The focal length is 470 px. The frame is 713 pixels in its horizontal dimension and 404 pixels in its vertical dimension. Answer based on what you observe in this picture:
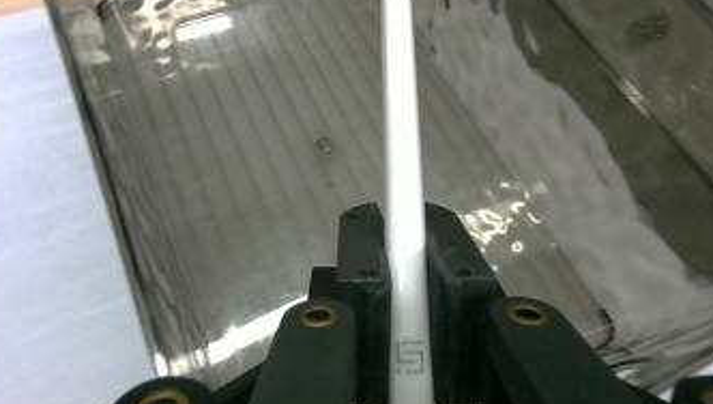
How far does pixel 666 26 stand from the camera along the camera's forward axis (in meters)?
0.18

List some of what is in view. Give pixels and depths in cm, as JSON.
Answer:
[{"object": "white chopstick", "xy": [406, 273], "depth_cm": 8.8}, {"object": "bin", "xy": [653, 166], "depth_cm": 14.5}]

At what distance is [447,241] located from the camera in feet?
0.29

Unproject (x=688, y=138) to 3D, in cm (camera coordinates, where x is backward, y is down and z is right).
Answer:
(-18.3, -2.5, 13.1)

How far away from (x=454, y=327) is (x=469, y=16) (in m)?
0.17

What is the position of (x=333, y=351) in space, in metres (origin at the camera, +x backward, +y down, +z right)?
(-0.063, 0.020, -0.003)

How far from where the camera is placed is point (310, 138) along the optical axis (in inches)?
8.39

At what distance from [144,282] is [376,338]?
0.200 ft

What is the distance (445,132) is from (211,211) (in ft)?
0.37

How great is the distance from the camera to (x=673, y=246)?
14.9cm

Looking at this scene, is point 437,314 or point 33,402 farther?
point 33,402

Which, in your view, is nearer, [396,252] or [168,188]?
[396,252]

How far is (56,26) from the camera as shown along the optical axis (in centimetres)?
13.7

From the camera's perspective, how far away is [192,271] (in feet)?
0.60

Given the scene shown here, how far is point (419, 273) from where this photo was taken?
88 millimetres

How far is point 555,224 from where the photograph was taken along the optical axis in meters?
0.20

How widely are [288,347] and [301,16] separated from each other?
0.22 metres

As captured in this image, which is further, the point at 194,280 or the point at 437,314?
the point at 194,280
